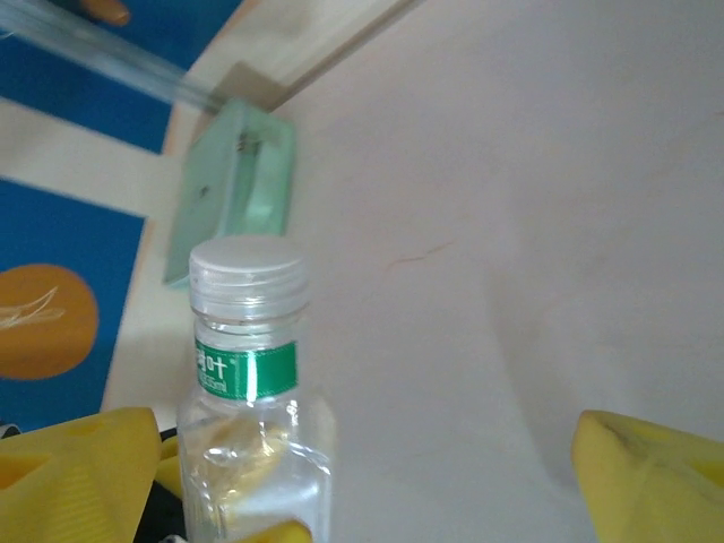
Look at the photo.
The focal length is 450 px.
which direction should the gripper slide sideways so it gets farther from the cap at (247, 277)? right
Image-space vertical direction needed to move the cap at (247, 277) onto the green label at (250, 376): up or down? down
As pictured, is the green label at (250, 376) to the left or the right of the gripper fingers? left
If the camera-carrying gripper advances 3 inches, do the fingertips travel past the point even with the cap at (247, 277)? yes
